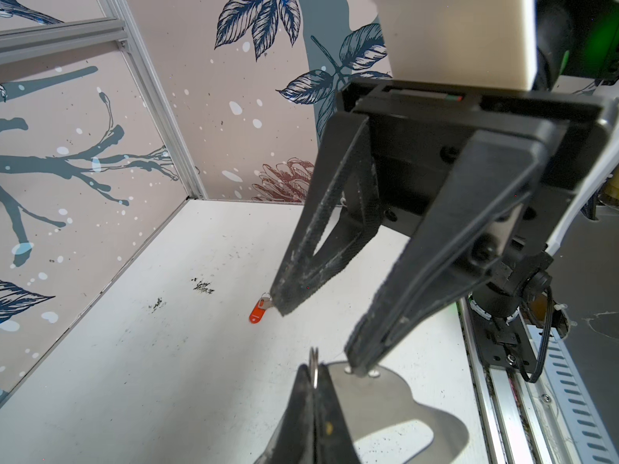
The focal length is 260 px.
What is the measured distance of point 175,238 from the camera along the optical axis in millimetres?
679

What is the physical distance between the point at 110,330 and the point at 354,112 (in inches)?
23.56

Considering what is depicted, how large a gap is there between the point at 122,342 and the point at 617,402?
748mm

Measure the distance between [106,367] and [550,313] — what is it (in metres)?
0.690

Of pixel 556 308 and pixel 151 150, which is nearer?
pixel 556 308

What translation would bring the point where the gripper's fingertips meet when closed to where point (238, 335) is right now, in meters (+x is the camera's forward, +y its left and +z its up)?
(0.367, 0.123, -0.121)

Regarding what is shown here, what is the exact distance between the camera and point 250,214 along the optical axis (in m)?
0.714

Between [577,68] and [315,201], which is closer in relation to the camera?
[315,201]

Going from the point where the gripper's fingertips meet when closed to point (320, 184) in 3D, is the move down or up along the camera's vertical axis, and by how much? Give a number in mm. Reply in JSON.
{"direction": "up", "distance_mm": 67}

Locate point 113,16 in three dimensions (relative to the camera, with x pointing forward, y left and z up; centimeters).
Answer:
(56.0, 42.6, 44.0)

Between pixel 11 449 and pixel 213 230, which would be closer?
pixel 11 449

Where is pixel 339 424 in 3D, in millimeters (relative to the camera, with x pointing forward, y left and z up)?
(68, -8, -46)

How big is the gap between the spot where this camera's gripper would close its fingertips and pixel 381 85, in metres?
0.120

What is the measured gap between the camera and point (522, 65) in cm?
8.8

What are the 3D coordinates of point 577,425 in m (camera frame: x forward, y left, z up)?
(0.323, -0.329, -0.222)

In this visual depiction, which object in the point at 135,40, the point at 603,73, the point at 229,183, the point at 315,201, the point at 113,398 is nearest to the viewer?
the point at 315,201

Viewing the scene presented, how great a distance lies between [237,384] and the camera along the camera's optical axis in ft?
1.328

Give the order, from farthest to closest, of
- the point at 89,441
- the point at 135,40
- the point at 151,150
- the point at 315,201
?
the point at 151,150
the point at 135,40
the point at 89,441
the point at 315,201

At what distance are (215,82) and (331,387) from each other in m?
0.699

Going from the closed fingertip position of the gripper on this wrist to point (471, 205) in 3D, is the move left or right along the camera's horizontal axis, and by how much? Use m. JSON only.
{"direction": "right", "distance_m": 0.048}

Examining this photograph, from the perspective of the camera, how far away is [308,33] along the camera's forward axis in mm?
506

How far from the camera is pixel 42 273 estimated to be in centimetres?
50.2

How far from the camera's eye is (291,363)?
1.370 feet

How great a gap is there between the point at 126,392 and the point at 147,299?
0.576ft

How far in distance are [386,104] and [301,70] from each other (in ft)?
1.721

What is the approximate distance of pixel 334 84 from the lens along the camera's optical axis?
55.6 centimetres

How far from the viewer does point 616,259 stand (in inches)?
18.73
